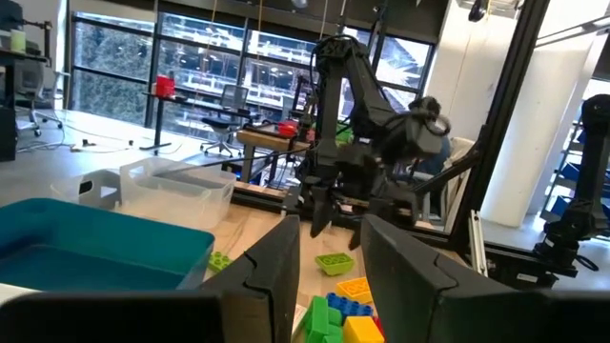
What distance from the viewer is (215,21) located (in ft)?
14.053

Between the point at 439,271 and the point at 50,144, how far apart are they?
15.500 feet

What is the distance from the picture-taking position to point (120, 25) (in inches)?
175.03

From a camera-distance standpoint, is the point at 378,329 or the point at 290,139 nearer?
the point at 378,329

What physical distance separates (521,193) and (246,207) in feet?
12.466

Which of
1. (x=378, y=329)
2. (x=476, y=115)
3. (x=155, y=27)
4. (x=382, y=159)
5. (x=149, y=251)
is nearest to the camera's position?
(x=378, y=329)

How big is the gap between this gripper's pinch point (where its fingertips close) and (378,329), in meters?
0.306

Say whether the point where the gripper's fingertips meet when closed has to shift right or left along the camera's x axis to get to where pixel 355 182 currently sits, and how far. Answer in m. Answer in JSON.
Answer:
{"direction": "right", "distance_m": 0.062}

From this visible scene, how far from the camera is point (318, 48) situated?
0.691 metres

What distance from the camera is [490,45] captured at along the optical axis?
3635mm

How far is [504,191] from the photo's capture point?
138.46 inches

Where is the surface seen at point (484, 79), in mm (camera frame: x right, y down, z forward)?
(2158, -1152, 3713)

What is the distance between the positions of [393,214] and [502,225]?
3.836 meters

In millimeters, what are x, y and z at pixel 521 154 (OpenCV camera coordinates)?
(2419, -221, 3440)

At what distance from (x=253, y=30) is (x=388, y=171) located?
433.6 cm

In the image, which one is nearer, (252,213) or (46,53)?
(252,213)

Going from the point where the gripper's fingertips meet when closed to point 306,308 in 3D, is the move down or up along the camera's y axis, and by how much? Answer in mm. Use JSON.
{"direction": "down", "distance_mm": 146}

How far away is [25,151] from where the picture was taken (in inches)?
128.44

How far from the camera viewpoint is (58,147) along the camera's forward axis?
360.6 cm

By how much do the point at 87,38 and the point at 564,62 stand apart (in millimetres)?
6208

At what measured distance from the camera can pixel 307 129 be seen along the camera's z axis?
1981mm

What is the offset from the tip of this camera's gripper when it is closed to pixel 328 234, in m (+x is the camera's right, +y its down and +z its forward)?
(0.036, 0.112, 0.559)

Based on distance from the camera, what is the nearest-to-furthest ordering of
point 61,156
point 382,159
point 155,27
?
point 382,159 → point 61,156 → point 155,27

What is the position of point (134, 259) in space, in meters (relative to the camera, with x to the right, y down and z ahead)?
(-0.236, 0.117, 0.421)

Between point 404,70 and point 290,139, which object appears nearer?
point 290,139

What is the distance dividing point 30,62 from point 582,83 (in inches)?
258.26

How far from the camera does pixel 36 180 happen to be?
103.51 inches
